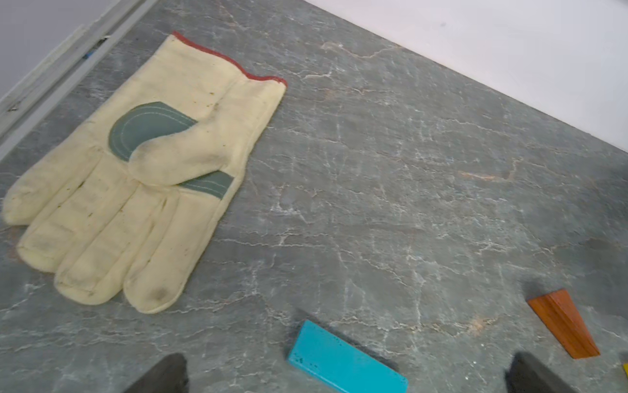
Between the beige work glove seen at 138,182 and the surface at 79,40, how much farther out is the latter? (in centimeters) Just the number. 11.8
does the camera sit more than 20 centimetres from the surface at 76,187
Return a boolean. true
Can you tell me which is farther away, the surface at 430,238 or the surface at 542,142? surface at 542,142
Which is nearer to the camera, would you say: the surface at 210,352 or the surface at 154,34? surface at 210,352
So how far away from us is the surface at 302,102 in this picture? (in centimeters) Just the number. 37.8
